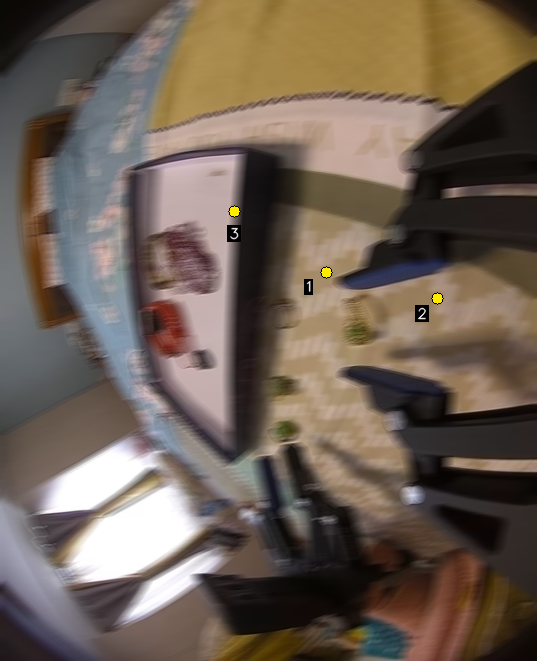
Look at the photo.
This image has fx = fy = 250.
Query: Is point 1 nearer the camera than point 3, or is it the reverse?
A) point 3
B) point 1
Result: B)
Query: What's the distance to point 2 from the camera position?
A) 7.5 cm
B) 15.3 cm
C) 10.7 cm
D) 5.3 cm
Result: C)
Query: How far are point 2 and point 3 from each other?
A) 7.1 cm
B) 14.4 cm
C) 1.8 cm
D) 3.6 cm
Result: B)
